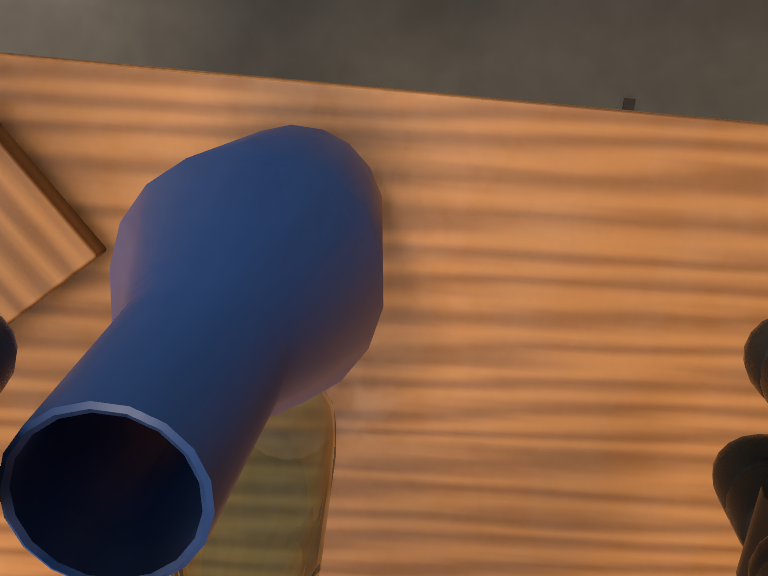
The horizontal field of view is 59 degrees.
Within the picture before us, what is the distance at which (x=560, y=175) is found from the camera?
1.296 feet

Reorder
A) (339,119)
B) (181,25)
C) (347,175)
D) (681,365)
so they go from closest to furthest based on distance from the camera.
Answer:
(347,175)
(339,119)
(681,365)
(181,25)

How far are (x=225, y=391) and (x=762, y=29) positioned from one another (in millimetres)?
1302

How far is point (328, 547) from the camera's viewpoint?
0.471 metres

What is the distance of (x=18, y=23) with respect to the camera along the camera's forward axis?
1.149m

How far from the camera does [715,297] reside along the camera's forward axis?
41.7 centimetres

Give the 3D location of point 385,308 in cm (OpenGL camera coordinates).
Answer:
(0.1, -1.3, -42.0)

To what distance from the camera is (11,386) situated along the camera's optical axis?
0.436 meters

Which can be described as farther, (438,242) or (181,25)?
(181,25)

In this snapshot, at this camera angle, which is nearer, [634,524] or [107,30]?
[634,524]

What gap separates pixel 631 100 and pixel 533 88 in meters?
0.171

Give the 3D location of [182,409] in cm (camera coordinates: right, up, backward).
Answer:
(-3.4, -2.0, -11.4)

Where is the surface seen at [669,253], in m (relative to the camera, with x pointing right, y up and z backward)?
(0.172, 0.021, -0.409)

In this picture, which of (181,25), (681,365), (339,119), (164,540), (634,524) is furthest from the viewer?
(181,25)

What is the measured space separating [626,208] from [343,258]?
10.02 inches

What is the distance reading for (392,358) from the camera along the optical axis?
16.91 inches

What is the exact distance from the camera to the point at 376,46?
1157 millimetres

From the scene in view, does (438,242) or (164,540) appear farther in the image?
(438,242)

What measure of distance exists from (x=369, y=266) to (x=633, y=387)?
0.927ft

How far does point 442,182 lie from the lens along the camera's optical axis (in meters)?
0.397

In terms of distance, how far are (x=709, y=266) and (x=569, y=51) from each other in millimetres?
852

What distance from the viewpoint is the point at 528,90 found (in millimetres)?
1178

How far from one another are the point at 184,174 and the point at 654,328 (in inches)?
12.64
